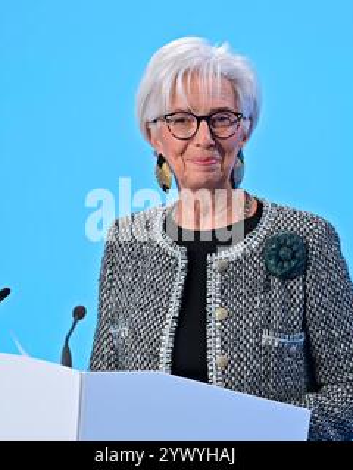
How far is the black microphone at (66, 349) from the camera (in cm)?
425.0
